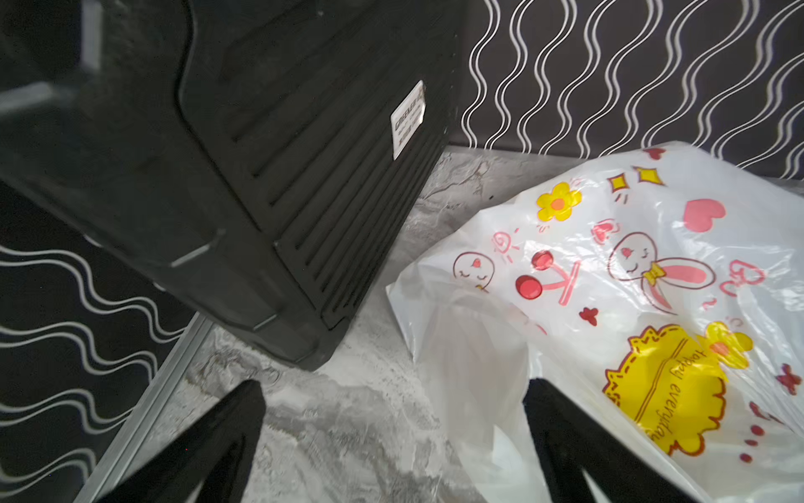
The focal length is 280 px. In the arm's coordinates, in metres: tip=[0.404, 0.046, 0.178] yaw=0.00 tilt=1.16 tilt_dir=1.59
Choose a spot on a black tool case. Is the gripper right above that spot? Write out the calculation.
Black tool case: at (197, 121)
Where the gripper would land: (406, 447)
Gap right in the picture ≈ -0.061 m
Gap up in the picture ≈ 0.063 m
Picture right, in the arm's axes = (cos(yaw), sin(yaw)) = (cos(0.00), sin(0.00)) = (1.000, 0.000)
Picture up, in the arm's axes = (-sin(yaw), cos(yaw)) = (0.000, 1.000)
Move = gap right · picture right + gap up · picture up = -0.061 · (1.000, 0.000) + 0.063 · (0.000, 1.000) = (-0.061, 0.063) m
New position = tip + move = (0.404, 0.046) + (-0.061, 0.063) = (0.343, 0.109) m
Distance to move = √((-0.061)² + 0.063²) = 0.088 m
Lined up (within 0.02 m)? 0.088 ≥ 0.02, so no
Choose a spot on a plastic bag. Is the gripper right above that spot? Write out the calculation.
Plastic bag: at (621, 285)
Where the gripper would land: (406, 447)
Gap right in the picture ≈ 0.201 m
Gap up in the picture ≈ 0.111 m
Picture right, in the arm's axes = (cos(yaw), sin(yaw)) = (cos(0.00), sin(0.00)) = (1.000, 0.000)
Picture up, in the arm's axes = (-sin(yaw), cos(yaw)) = (0.000, 1.000)
Move = gap right · picture right + gap up · picture up = 0.201 · (1.000, 0.000) + 0.111 · (0.000, 1.000) = (0.201, 0.111) m
New position = tip + move = (0.404, 0.046) + (0.201, 0.111) = (0.605, 0.157) m
Distance to move = √(0.201² + 0.111²) = 0.230 m
Lined up (within 0.02 m)? 0.230 ≥ 0.02, so no
